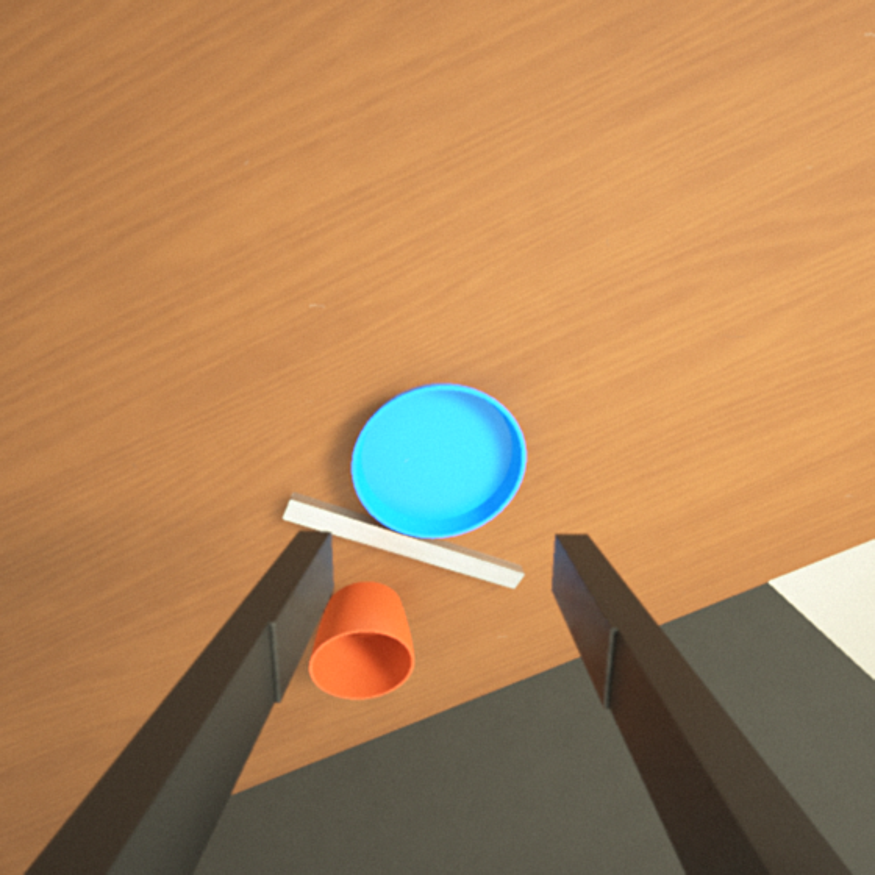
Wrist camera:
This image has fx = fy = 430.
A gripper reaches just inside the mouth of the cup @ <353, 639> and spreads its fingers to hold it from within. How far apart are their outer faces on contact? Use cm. 6.2 centimeters
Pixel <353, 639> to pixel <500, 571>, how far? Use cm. 12.1 centimeters
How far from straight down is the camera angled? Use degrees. 27 degrees
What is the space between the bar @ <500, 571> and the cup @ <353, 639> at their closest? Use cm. 3.4 centimeters
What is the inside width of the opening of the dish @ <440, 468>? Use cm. 9.7 centimeters
